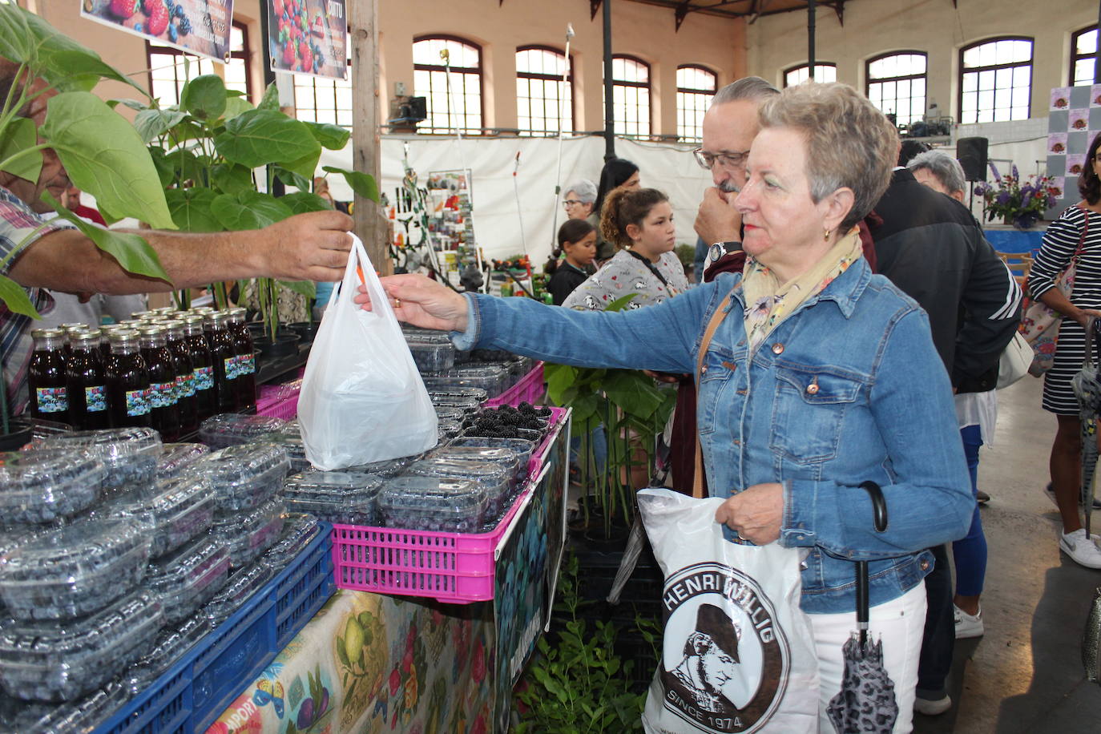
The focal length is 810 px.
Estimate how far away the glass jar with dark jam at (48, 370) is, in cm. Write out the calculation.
Endpoints: (43, 329), (50, 421)
True size ~ 18.4 cm
Size in the image = sqrt((50 - 43)**2 + (421 - 329)**2) = 92 px
Depth = focal length * true size / size in the image = 810 * 18.4 / 92 = 162.0 cm
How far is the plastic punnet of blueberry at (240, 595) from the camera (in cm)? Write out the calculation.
Endpoints: (207, 618), (267, 563)
True size ~ 11.1 cm
Size in the image = sqrt((267 - 207)**2 + (618 - 563)**2) = 81 px
Depth = focal length * true size / size in the image = 810 * 11.1 / 81 = 111.0 cm
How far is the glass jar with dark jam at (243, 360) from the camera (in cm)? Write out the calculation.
Endpoints: (237, 307), (250, 414)
True size ~ 27.7 cm
Size in the image = sqrt((250 - 237)**2 + (414 - 307)**2) = 108 px
Depth = focal length * true size / size in the image = 810 * 27.7 / 108 = 207.8 cm
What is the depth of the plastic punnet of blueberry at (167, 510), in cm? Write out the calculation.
Endpoints: (107, 514), (214, 490)
True size ~ 15.2 cm
Size in the image = sqrt((214 - 107)**2 + (514 - 490)**2) = 110 px
Depth = focal length * true size / size in the image = 810 * 15.2 / 110 = 111.9 cm
